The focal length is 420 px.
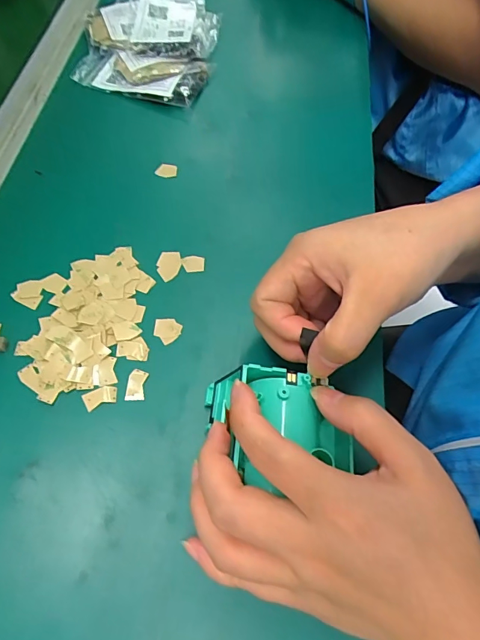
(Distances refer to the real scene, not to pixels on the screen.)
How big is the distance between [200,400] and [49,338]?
10.6 cm

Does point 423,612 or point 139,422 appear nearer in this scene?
point 423,612

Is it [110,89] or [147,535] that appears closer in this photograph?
[147,535]

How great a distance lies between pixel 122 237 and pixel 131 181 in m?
0.08

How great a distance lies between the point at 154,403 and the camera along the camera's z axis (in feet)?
0.86

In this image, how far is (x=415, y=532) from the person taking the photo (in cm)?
18.0

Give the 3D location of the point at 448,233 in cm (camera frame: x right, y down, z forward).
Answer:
(11.3, -4.7, 22.9)

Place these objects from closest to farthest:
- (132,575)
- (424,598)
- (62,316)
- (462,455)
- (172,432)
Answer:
1. (424,598)
2. (462,455)
3. (132,575)
4. (172,432)
5. (62,316)

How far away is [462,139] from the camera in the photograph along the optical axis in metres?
0.55

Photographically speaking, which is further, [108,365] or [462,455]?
[108,365]

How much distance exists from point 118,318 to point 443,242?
205 mm

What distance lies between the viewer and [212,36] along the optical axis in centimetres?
43.7

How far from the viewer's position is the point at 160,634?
0.679ft

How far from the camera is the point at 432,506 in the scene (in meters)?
0.19

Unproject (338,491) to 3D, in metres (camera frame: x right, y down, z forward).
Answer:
(0.043, 0.074, 0.182)

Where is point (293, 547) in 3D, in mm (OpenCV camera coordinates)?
(23, 98, 182)

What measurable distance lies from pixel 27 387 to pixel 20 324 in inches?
1.80

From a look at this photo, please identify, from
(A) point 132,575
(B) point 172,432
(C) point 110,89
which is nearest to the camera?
(A) point 132,575

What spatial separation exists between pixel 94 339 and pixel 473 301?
0.906 feet

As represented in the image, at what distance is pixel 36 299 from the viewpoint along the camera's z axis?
289mm

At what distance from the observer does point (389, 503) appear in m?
0.18

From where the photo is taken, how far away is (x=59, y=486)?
0.771ft

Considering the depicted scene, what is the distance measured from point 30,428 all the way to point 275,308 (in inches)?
6.31
